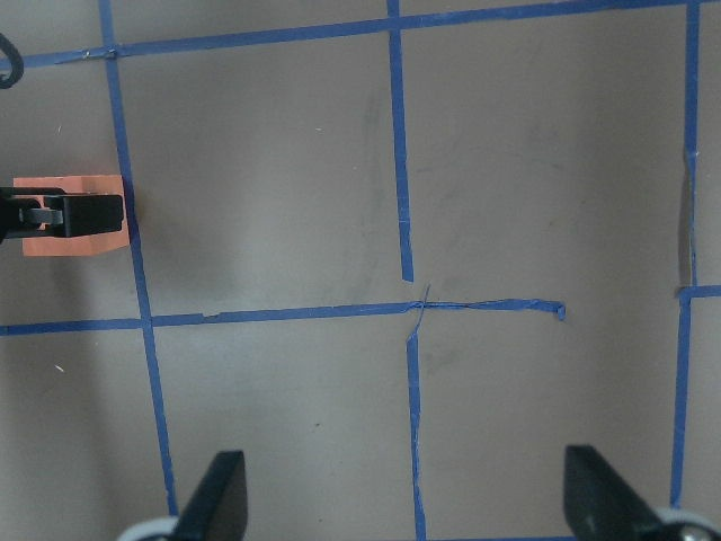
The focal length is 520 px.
[INFO] the spot at column 446, row 82 depth: 0.428 m
[INFO] the spot at column 2, row 415 depth: 0.513 m
[INFO] the spot at column 161, row 315 depth: 0.482 m
[INFO] the spot at column 269, row 396 depth: 0.491 m
[INFO] the spot at column 500, row 353 depth: 0.468 m
[INFO] the spot at column 700, row 136 depth: 0.423 m
